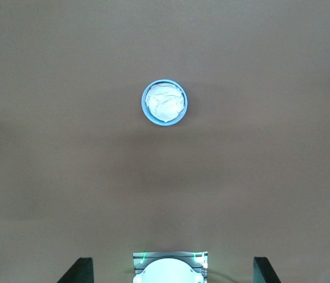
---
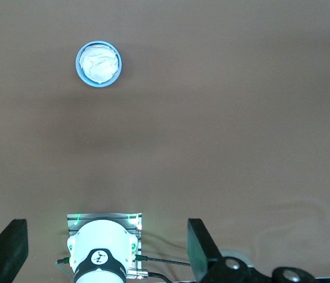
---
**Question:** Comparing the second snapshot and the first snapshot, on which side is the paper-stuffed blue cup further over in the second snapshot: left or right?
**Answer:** left

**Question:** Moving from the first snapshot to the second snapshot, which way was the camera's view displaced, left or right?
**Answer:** right

